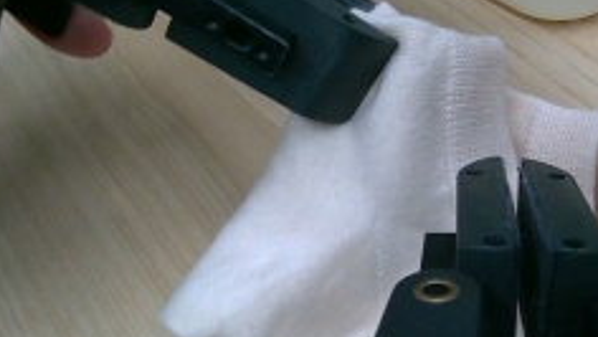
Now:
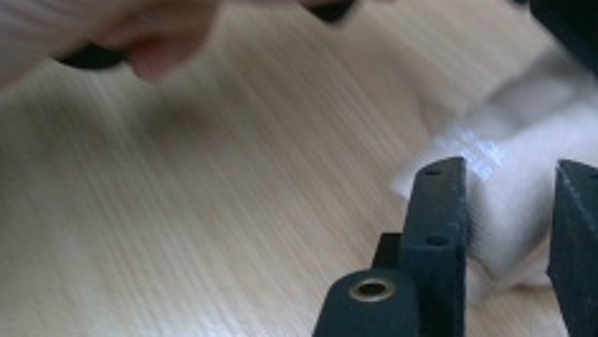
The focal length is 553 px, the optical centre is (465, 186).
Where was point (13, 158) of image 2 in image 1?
out of view
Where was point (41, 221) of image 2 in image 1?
out of view
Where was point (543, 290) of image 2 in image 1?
out of view
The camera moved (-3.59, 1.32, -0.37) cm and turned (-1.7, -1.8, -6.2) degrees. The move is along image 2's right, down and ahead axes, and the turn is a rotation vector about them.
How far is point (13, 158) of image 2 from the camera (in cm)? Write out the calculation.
In image 1: out of view, so can't triangulate
Estimated depth ≈ 16.7 cm
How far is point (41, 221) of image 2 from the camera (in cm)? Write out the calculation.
In image 1: out of view, so can't triangulate
Estimated depth ≈ 15.5 cm
